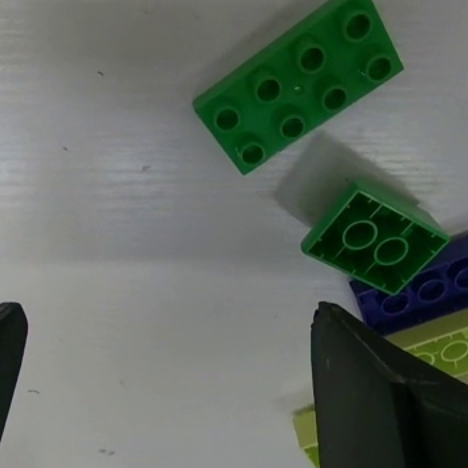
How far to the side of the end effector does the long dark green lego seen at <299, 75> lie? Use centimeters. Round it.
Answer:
5 centimeters right
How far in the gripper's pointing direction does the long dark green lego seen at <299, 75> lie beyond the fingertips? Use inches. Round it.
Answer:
~3 inches
